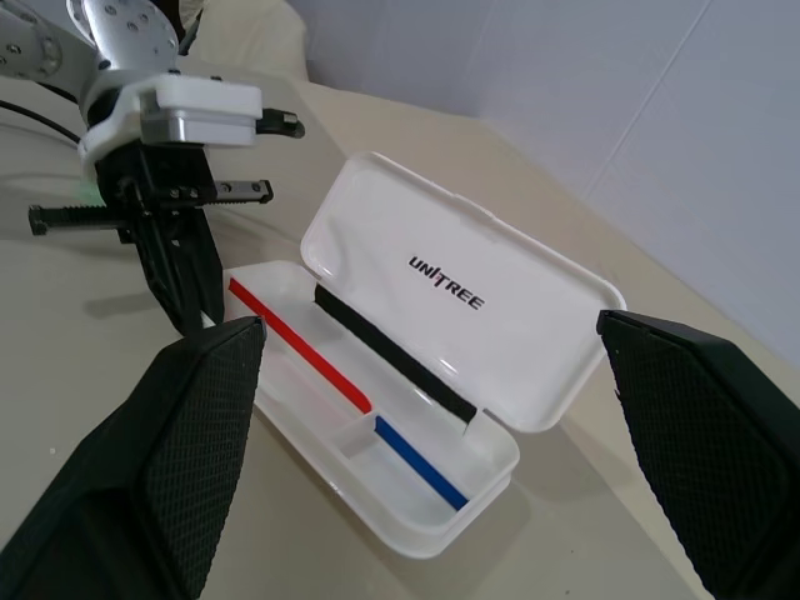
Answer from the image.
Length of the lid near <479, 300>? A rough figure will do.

around 201 mm

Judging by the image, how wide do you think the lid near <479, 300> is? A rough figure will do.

around 99 mm

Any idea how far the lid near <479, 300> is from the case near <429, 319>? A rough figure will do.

around 35 mm

